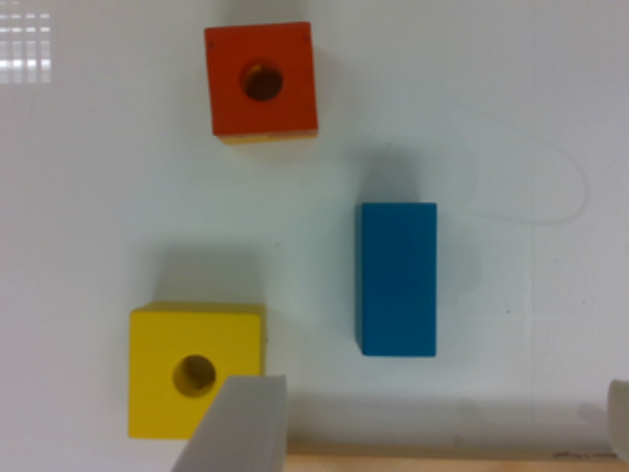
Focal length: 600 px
**Estimate how far from the lens the spot at pixel (x=515, y=211) is.**
Approximately 258 mm.

**Find the distance between the spot at pixel (x=392, y=351) and the camera.**
Approximately 233 mm.

**Please report the distance between the lens and the spot at pixel (x=134, y=199).**
Approximately 258 mm.

**What's the depth of the spot at pixel (x=301, y=431) in this frame?**
Approximately 262 mm.

**Can you measure the spot at pixel (x=276, y=195) to the spot at pixel (x=301, y=431)?**
Approximately 103 mm.

